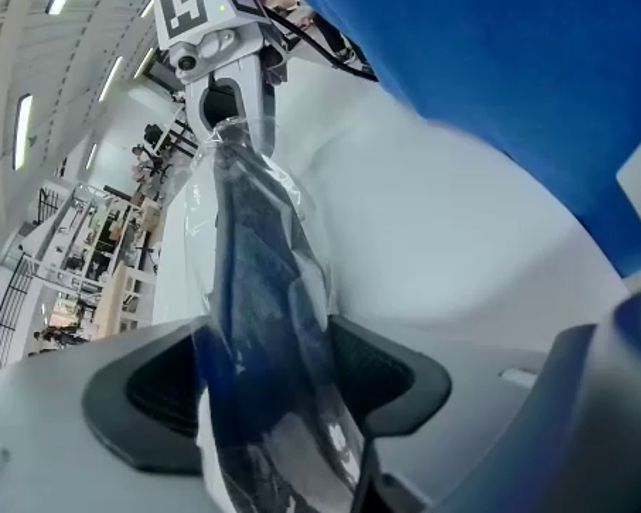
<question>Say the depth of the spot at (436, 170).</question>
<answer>16.2 centimeters.</answer>
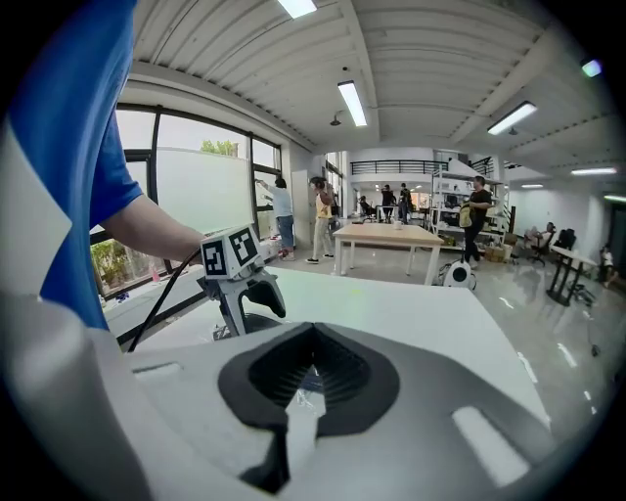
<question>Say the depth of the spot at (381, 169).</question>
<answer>425.1 centimeters.</answer>
